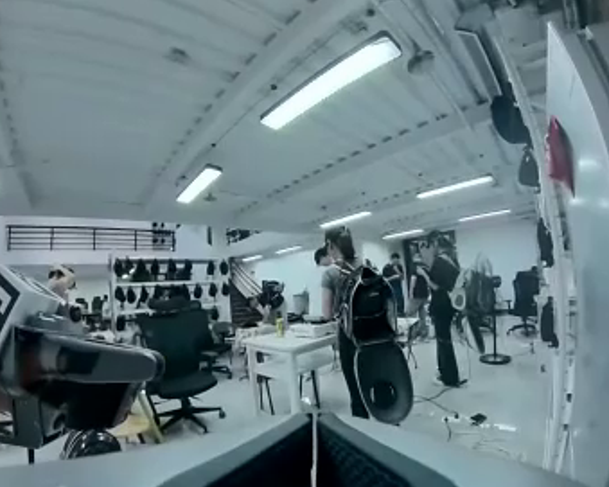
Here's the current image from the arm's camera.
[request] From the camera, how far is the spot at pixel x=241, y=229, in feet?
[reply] 16.0
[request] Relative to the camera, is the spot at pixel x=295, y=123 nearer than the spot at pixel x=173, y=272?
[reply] Yes
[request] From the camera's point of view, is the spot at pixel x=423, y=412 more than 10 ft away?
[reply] No
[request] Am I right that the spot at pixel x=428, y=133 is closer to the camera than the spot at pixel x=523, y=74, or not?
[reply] No
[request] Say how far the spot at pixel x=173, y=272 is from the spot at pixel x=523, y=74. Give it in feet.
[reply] 15.7
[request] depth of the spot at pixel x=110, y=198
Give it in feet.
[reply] 13.3
